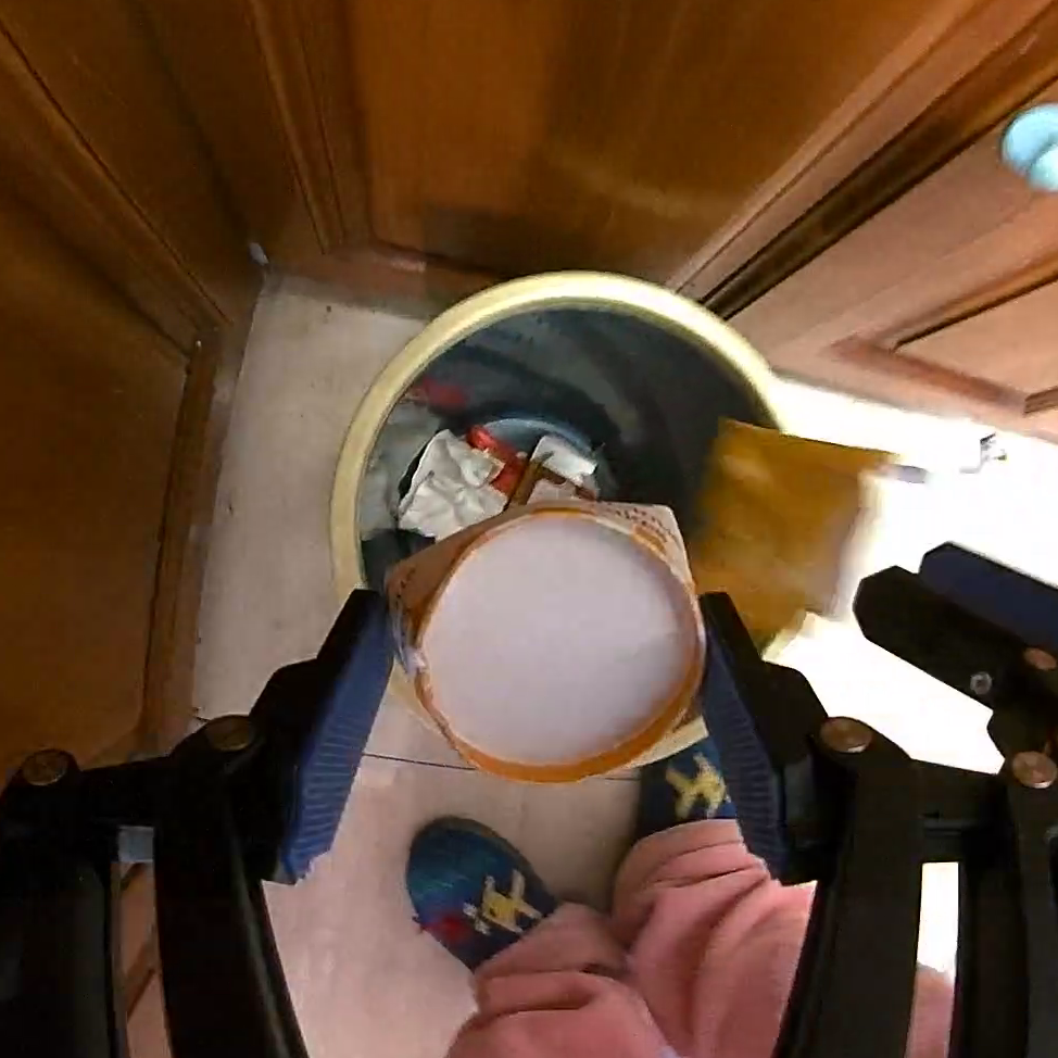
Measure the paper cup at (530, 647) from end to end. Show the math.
Actual size ≈ 5.0 cm
Endpoints: (411, 675), (698, 608)
Apparent size = sqrt((698 - 411)^2 + (675 - 608)^2) = 295 px
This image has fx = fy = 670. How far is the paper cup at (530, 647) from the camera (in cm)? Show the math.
Distance = focal length * actual size / apparent size = 670 * 5.0 / 295 = 11.4 cm
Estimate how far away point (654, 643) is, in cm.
10.9
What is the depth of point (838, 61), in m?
0.222
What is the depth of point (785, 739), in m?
0.075
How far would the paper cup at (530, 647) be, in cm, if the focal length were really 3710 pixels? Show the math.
Distance = focal length * actual size / apparent size = 3710 * 5.0 / 295 = 62.9 cm
